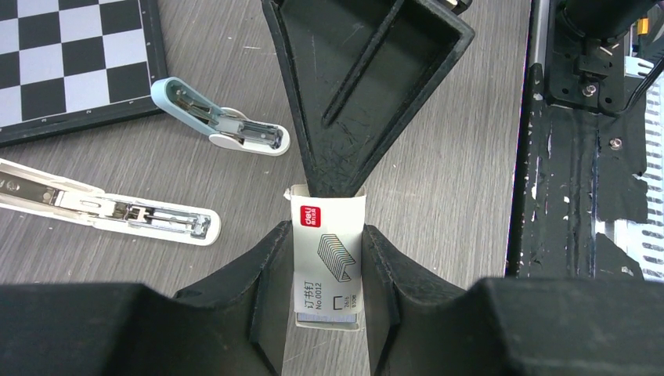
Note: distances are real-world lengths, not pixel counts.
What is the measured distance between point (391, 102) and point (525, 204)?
23.5 centimetres

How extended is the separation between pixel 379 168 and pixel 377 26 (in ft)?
0.632

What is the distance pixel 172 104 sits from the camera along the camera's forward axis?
241 mm

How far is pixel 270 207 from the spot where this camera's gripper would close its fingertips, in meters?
0.145

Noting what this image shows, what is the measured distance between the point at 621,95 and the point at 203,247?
40.5 cm

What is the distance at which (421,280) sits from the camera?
0.082 meters

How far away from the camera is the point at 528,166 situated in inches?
11.97

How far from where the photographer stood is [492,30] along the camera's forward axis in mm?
344

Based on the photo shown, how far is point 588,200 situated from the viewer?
0.295m

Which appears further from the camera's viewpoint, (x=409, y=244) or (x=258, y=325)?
(x=409, y=244)

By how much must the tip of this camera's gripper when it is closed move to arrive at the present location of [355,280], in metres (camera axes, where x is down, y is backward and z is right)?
(0.020, 0.008, 0.012)

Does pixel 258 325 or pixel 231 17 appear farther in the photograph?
pixel 231 17

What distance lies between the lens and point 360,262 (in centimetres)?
13.7

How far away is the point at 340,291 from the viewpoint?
143 millimetres

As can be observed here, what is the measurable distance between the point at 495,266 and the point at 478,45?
0.219 m

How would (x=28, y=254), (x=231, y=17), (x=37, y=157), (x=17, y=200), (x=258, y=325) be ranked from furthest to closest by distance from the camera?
(x=231, y=17) > (x=37, y=157) > (x=28, y=254) > (x=17, y=200) > (x=258, y=325)

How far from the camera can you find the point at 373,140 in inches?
4.82

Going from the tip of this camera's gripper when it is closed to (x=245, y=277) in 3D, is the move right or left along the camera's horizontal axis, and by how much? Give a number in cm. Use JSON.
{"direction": "left", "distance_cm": 1.9}

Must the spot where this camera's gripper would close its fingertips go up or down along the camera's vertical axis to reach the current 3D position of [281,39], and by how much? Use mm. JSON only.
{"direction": "up", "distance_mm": 66}

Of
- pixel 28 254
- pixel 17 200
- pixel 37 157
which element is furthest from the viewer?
pixel 37 157

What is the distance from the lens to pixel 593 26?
0.315 metres

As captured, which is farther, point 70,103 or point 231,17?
point 231,17

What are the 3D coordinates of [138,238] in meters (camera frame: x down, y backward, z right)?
(0.040, -0.276, -0.158)

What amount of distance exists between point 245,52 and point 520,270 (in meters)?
0.316

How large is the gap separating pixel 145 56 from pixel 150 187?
119mm

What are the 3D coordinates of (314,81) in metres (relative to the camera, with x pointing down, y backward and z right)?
(-0.038, -0.118, -0.006)

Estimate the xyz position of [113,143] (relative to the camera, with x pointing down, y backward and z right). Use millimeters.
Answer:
(-41, -297, -194)
